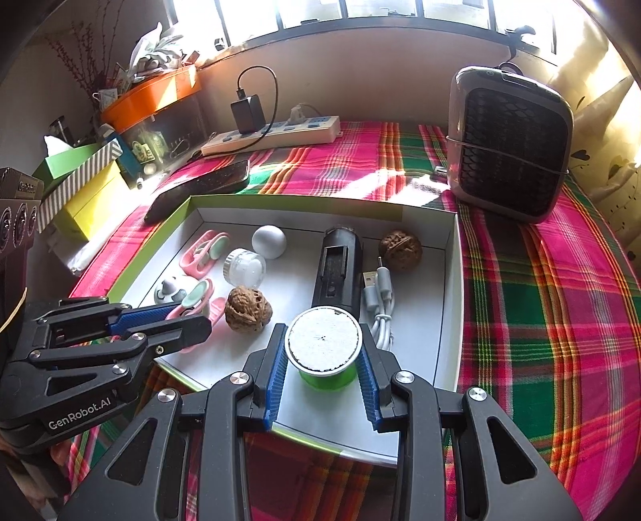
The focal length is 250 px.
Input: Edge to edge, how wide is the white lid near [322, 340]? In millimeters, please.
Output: About 33 mm, judging by the image.
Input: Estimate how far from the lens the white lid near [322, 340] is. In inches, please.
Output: It's about 4.1 in away.
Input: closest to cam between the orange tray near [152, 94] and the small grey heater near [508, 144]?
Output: The small grey heater is the nearer one.
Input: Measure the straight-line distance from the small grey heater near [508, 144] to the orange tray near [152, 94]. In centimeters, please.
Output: approx 57.5 cm
